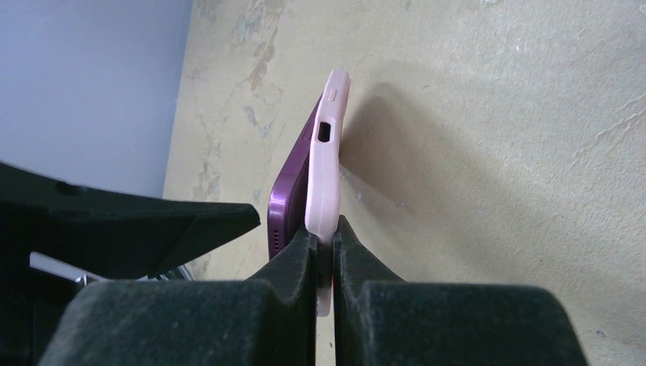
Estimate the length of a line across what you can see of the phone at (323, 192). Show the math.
True span: about 1.2 cm
Opposite edges: (307, 191), (339, 193)
Apparent span = sqrt((339 - 307)^2 + (193 - 191)^2) = 32 px
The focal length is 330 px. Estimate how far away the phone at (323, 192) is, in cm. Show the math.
Depth = focal length * true span / apparent span = 330 * 1.2 / 32 = 12.4 cm
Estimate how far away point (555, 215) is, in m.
0.153
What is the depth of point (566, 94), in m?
0.151
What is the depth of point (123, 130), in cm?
58.2
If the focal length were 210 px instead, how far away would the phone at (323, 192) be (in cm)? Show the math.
Depth = focal length * true span / apparent span = 210 * 1.2 / 32 = 7.9 cm
